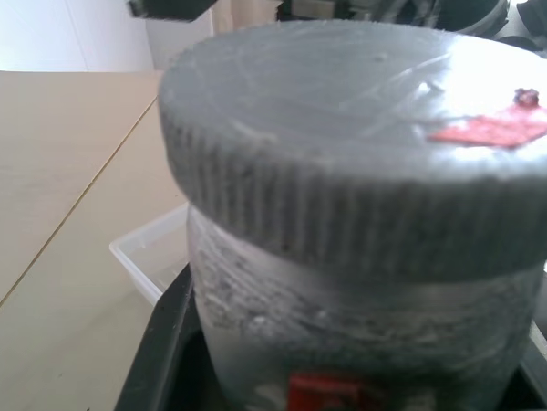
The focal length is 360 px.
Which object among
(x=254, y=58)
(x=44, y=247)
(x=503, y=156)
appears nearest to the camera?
(x=503, y=156)

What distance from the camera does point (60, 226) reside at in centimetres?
33.6

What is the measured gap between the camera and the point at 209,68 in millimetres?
65

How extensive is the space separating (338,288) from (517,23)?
0.29 metres

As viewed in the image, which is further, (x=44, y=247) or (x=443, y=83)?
(x=44, y=247)

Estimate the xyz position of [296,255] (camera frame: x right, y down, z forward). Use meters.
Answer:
(0.003, 0.007, 0.052)

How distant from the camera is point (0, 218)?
0.34 meters

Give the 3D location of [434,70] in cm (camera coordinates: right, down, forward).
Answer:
(3.0, -2.5, 6.7)

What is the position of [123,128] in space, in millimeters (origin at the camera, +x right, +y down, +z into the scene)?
(-206, -106, 496)

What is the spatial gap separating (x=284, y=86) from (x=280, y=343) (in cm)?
4.3

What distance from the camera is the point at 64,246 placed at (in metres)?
0.31

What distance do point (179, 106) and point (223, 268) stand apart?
0.03 m

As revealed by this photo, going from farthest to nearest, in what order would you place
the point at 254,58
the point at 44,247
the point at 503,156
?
the point at 44,247, the point at 254,58, the point at 503,156

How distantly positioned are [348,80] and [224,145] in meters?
0.03

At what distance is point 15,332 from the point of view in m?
0.25

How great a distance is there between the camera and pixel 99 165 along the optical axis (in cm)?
41.8

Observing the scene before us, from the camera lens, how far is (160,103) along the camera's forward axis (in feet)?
0.19

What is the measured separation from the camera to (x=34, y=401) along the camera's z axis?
0.686 feet

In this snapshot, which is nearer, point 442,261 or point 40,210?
point 442,261

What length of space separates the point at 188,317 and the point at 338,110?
47mm

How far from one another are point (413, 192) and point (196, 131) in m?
0.03

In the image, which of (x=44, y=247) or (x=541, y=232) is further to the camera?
(x=44, y=247)

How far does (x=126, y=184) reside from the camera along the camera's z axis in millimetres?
387
